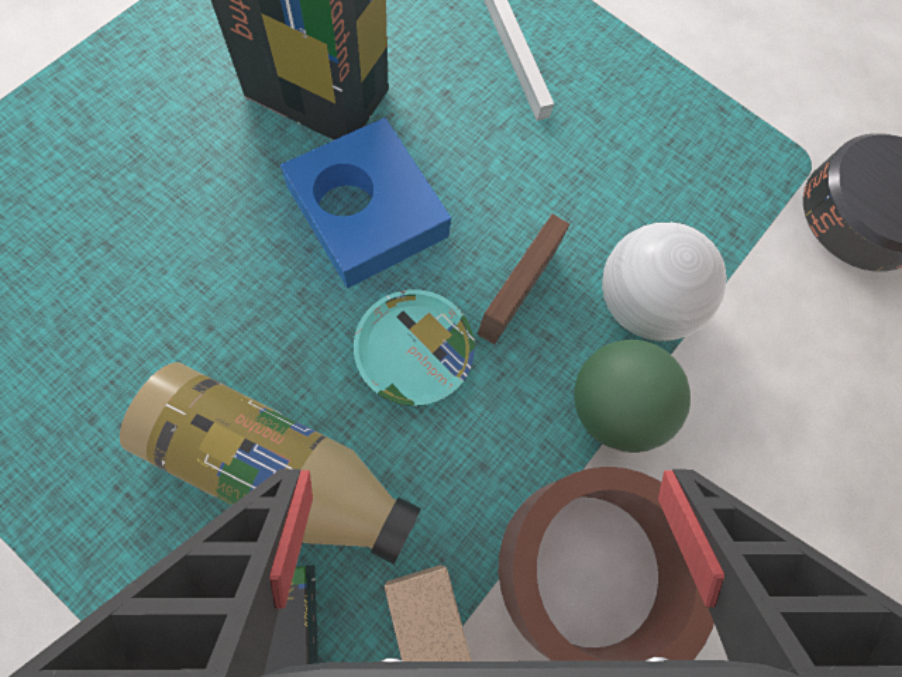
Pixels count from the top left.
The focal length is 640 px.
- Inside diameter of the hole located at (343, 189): 3.6 cm
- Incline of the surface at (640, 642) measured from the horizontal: 90 degrees
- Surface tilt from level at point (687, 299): 39 degrees
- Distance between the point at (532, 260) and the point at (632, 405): 9.8 cm
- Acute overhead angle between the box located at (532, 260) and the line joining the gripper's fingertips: 57 degrees
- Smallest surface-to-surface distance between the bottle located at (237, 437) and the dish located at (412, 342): 3.6 cm
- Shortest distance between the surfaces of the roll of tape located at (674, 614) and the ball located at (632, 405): 1.2 cm
